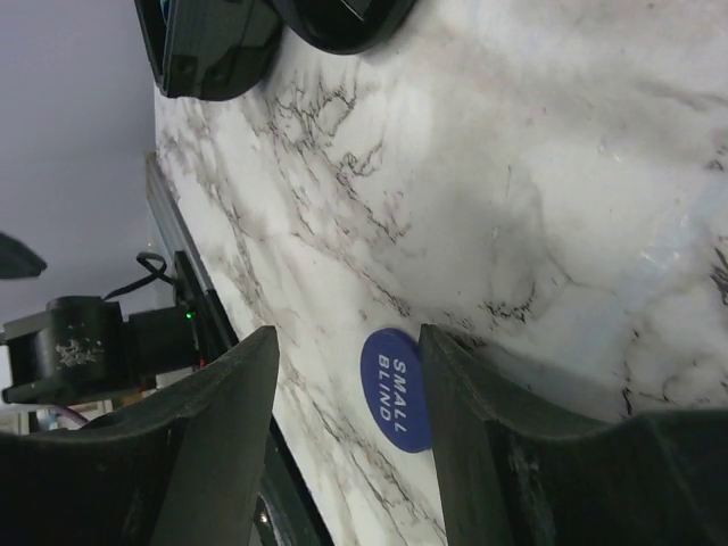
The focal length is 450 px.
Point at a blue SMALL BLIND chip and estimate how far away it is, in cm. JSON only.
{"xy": [393, 383], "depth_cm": 17.2}
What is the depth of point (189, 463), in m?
0.07
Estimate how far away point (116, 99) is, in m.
0.53
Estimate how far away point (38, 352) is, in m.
0.35
